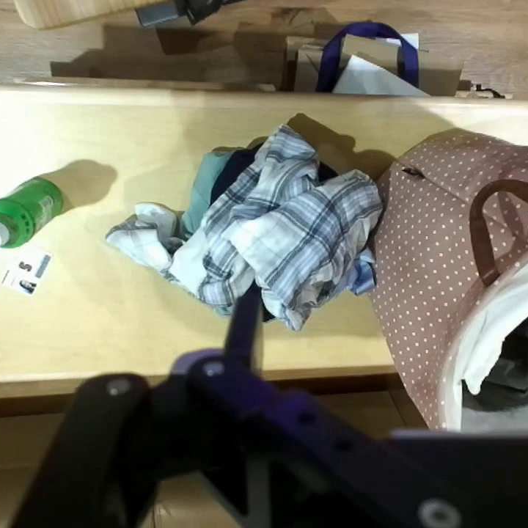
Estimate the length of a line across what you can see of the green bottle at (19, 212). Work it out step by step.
Real size ≈ 6.2 cm
Edge pixels: (9, 195), (32, 235)
Size in pixels = √((32 - 9)² + (235 - 195)²) = 46 px
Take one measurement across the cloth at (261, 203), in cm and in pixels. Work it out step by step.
Real size ≈ 28.9 cm
Edge pixels: (201, 300), (302, 138)
Size in pixels = √((302 - 201)² + (300 - 138)²) = 191 px
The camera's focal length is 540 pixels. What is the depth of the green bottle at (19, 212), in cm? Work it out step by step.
Distance from the camera = focal length · real size / size in pixels = 540 · 6.2 / 46 = 72.8 cm
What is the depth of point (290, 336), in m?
0.990
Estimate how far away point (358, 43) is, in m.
1.084
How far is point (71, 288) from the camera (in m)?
0.903
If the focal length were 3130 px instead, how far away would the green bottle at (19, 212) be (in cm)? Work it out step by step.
Distance from the camera = focal length · real size / size in pixels = 3130 · 6.2 / 46 = 421.9 cm
